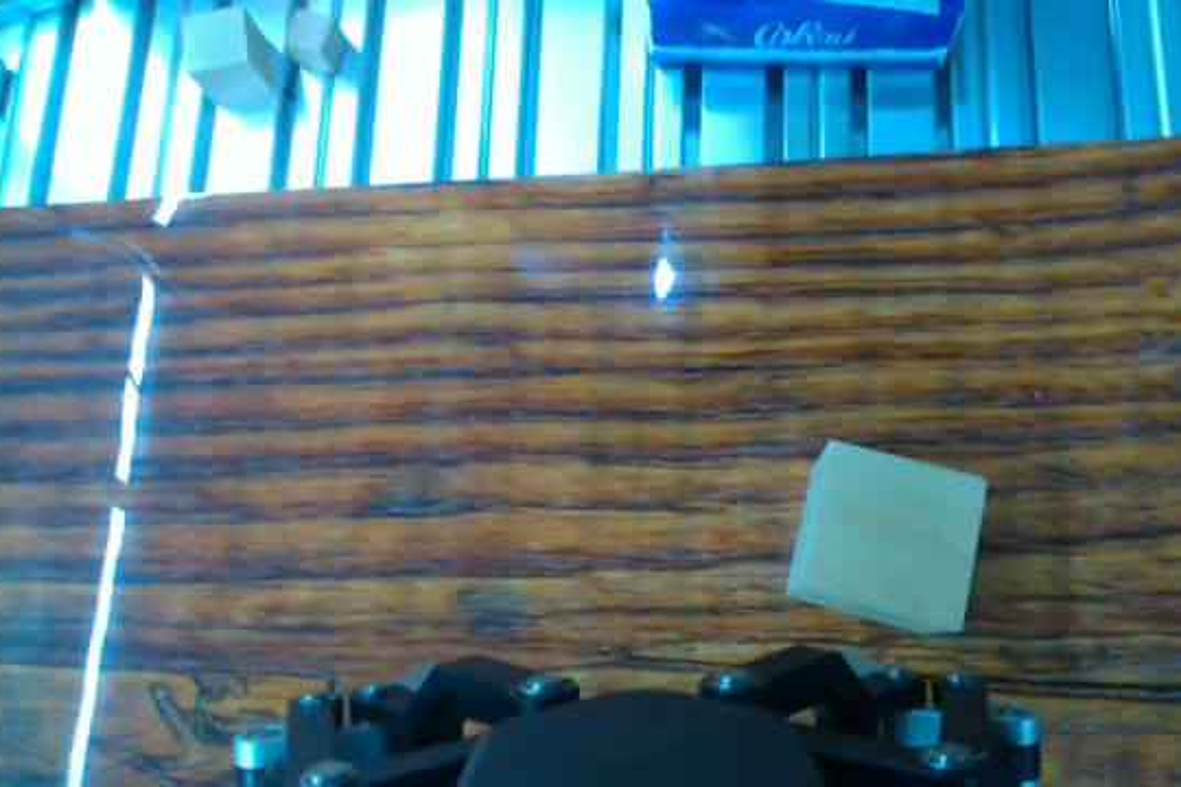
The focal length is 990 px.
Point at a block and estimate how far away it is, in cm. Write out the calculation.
Position in the image: (891, 521)
Opposite edges: (802, 519), (975, 560)
Size in the image = √((975 - 802)² + (560 - 519)²) = 178 px
True size ≈ 6.5 cm
Distance = focal length · true size / size in the image = 990 · 6.5 / 178 = 36.2 cm
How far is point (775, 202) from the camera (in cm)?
46.8
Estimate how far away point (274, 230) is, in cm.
47.7
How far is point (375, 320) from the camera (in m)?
0.47
